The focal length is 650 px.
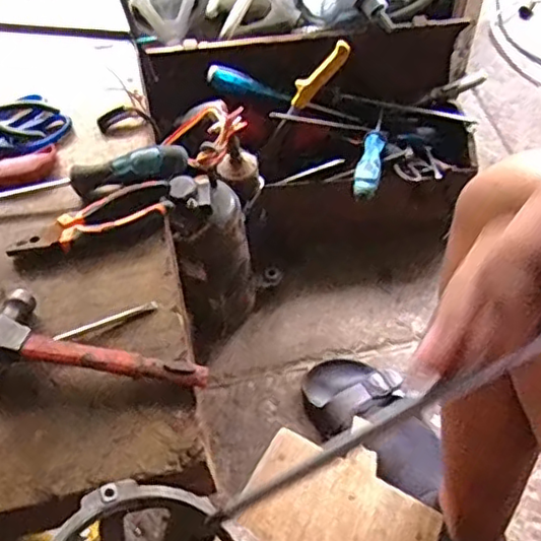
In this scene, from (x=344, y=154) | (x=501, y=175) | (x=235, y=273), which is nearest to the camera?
(x=501, y=175)

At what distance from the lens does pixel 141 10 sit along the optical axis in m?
0.92

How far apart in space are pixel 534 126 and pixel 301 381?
2.077 feet

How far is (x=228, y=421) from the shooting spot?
2.764 feet

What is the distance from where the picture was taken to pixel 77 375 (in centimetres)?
51.0

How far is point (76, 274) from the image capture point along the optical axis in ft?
1.90

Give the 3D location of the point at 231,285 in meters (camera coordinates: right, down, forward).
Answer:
(-0.050, 0.019, 0.842)

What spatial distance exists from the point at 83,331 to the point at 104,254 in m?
0.08

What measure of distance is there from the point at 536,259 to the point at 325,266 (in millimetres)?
827

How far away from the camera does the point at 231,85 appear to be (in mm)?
878

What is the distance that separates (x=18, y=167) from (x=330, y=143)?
439 millimetres

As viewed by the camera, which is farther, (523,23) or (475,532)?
(523,23)

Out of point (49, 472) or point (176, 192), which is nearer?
point (49, 472)

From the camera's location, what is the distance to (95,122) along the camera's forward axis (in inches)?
26.78

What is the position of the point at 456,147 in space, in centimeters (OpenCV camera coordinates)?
(26.2, -17.3, 92.0)

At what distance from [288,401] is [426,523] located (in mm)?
262

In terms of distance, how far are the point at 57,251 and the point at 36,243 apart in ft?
0.07

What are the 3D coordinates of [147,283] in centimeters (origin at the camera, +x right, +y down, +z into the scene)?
(-10.8, 1.2, 57.1)

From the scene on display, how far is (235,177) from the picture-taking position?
2.617 ft

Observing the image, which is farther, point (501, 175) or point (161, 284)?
point (161, 284)

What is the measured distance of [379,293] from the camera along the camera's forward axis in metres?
0.93

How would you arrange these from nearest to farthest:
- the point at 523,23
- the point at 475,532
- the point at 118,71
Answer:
the point at 475,532 < the point at 118,71 < the point at 523,23

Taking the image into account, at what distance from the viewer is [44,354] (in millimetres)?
507
